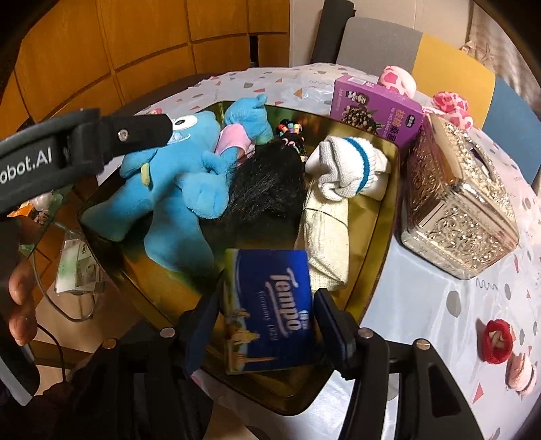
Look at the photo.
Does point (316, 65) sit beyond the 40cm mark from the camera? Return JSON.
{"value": true}
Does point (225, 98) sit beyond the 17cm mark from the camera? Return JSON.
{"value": true}
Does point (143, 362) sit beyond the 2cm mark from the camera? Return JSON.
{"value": true}
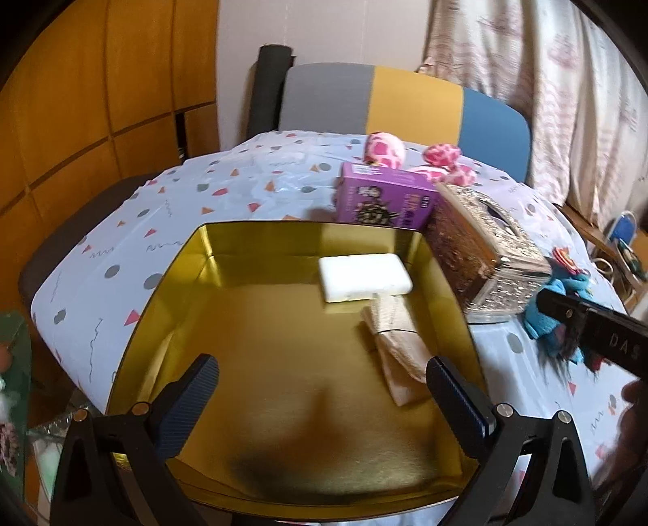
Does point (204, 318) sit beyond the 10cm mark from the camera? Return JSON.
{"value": true}
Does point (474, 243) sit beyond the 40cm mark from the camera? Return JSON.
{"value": false}
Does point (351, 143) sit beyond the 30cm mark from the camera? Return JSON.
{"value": true}
